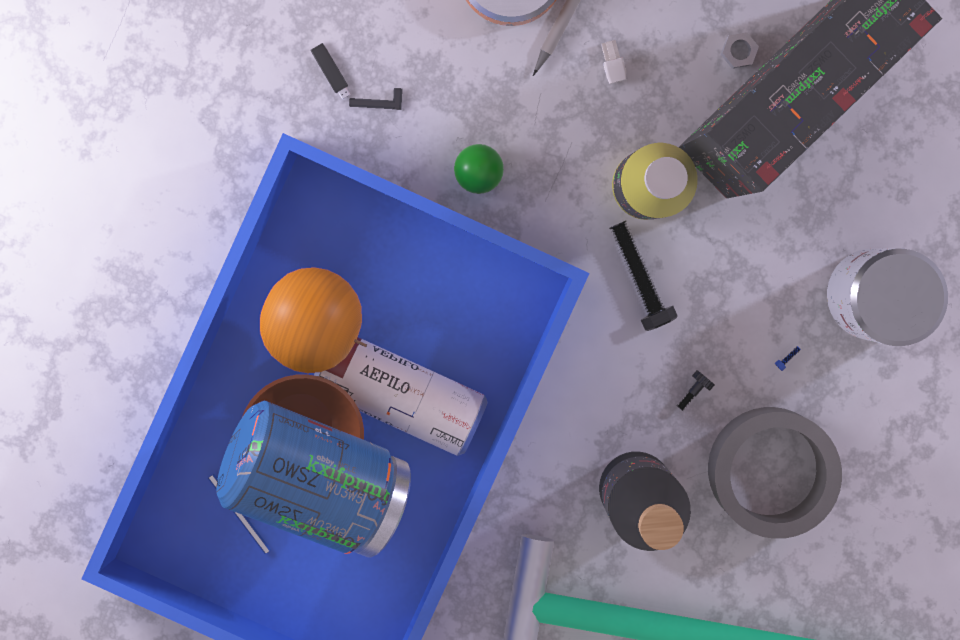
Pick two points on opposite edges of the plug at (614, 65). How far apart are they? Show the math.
Actual size ~ 3.3 cm
Edges: (608, 41), (618, 81)
Apparent size = sqrt((618 - 608)**2 + (81 - 41)**2) = 41 px
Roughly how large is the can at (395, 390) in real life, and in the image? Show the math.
Actual size ~ 12.0 cm
Edges: (337, 364), (476, 428)
Apparent size = sqrt((476 - 337)**2 + (428 - 364)**2) = 153 px
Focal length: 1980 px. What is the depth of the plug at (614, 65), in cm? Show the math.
Distance from the camera = focal length * actual size / apparent size = 1980 * 3.3 / 41 = 159.4 cm
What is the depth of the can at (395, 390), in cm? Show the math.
Distance from the camera = focal length * actual size / apparent size = 1980 * 12.0 / 153 = 155.3 cm
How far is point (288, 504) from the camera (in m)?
1.457
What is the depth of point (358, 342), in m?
1.511
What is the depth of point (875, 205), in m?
1.597
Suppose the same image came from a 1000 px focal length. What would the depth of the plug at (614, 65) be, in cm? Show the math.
Distance from the camera = focal length * actual size / apparent size = 1000 * 3.3 / 41 = 80.5 cm
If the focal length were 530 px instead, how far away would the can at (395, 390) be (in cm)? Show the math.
Distance from the camera = focal length * actual size / apparent size = 530 * 12.0 / 153 = 41.6 cm
